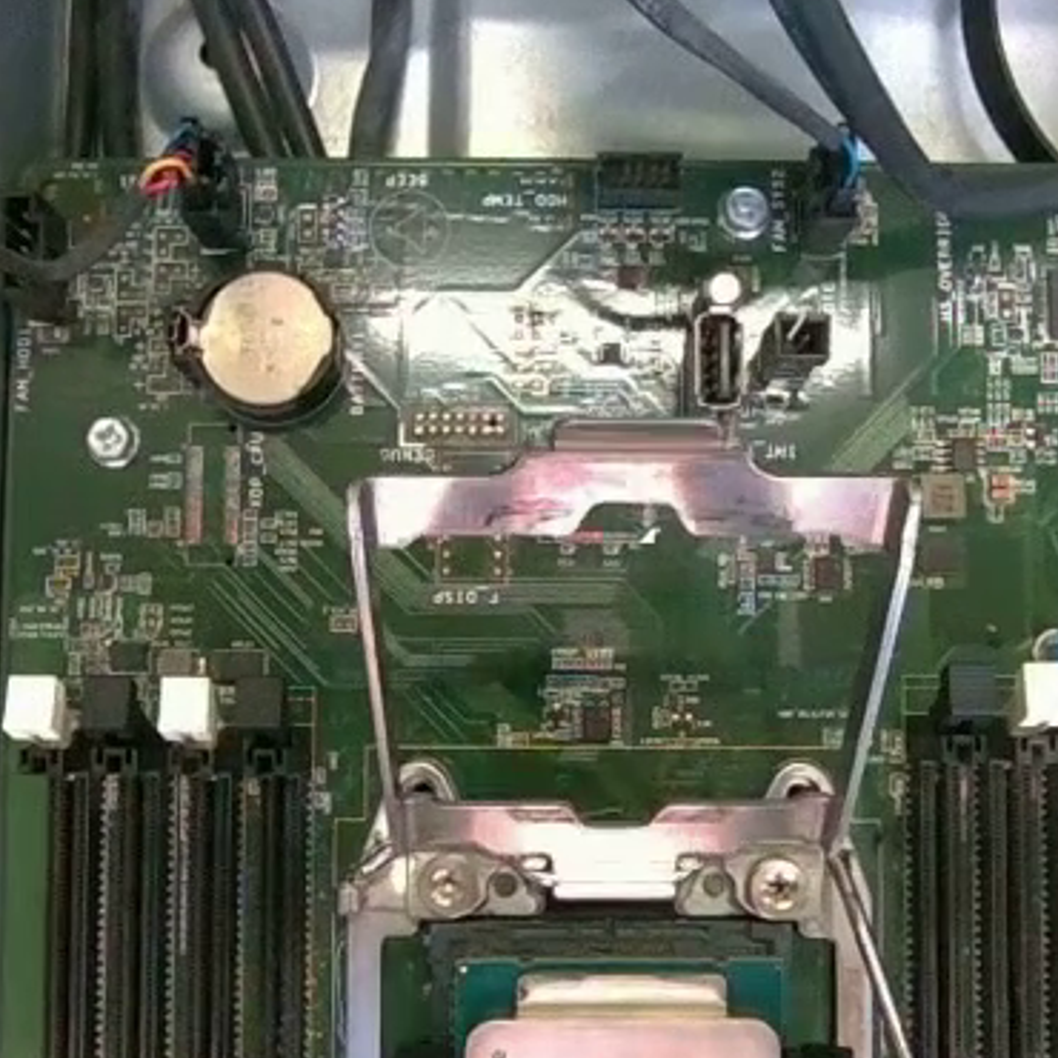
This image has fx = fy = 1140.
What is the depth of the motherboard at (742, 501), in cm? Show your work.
Physical size ≈ 12.9 cm
Edge pixels: (731, 1048), (749, 165)
Apparent size = √((749 − 731)² + (1048 − 165)²) = 883 px
Distance = focal length × physical size / apparent size = 1140 × 12.9 / 883 = 16.7 cm
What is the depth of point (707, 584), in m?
0.168
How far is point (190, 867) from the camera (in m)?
0.163
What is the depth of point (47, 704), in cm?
14.9
